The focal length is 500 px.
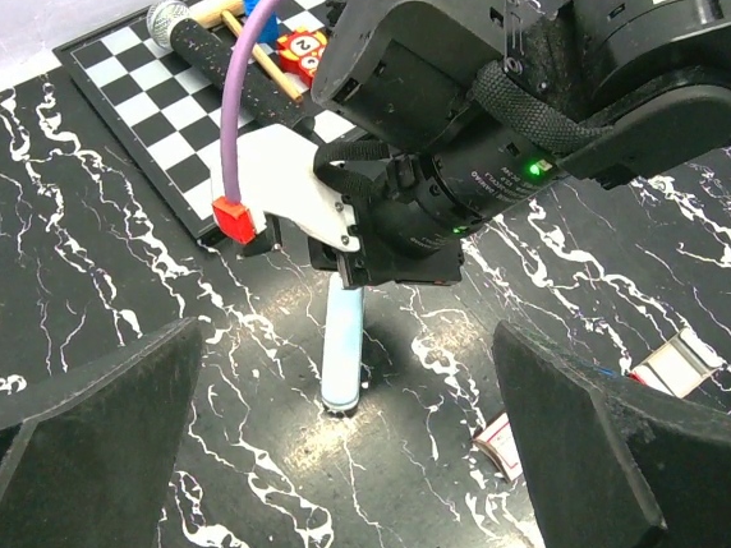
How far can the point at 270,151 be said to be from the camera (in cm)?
25.0

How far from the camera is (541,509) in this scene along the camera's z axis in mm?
114

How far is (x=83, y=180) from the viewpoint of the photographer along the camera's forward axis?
1.619ft

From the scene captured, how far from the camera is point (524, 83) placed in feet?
0.61

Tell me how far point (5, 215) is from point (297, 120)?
29.8cm

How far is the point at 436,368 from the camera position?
41.9 cm

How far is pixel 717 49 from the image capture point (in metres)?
0.15

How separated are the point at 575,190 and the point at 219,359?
379 millimetres

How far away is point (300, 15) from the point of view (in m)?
0.58

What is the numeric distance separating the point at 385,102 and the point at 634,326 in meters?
0.35

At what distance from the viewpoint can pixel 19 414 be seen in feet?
0.24

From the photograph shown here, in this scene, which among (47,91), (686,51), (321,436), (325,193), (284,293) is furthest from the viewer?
(47,91)

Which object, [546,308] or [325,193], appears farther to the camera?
[546,308]

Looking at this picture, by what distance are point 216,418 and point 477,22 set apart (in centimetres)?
33.7

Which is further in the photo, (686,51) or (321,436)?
(321,436)

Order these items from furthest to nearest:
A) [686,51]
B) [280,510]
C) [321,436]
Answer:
[321,436], [280,510], [686,51]

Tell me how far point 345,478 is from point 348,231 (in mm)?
206

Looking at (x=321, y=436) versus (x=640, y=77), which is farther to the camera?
(x=321, y=436)

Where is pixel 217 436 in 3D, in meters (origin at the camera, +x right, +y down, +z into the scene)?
(-0.115, 0.127, 0.388)

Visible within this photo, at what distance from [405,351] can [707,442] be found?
36.5cm

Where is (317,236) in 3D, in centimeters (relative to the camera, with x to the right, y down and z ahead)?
(-2.5, -2.0, 26.4)

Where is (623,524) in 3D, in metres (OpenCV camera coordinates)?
(0.041, 0.040, 0.081)

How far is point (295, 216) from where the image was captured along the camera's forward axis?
25.2cm
